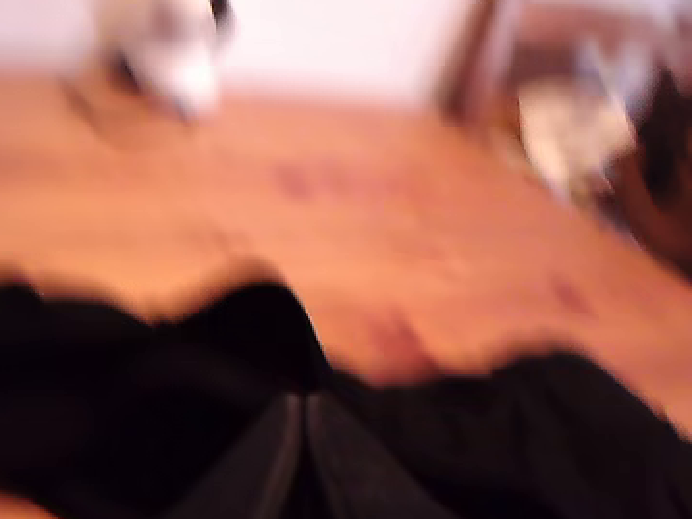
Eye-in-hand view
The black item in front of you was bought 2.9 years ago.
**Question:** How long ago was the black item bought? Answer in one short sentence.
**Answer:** It was bought 2.9 years ago.

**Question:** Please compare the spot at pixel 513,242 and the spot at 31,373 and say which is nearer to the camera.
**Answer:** the spot at 31,373

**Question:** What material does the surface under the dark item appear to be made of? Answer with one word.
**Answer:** Wood

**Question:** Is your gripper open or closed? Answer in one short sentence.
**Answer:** My gripper is closed, or very nearly so.

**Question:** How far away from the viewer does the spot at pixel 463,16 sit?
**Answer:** 1021 mm

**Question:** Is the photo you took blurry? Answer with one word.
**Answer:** Yes

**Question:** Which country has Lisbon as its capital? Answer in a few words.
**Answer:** Portugal

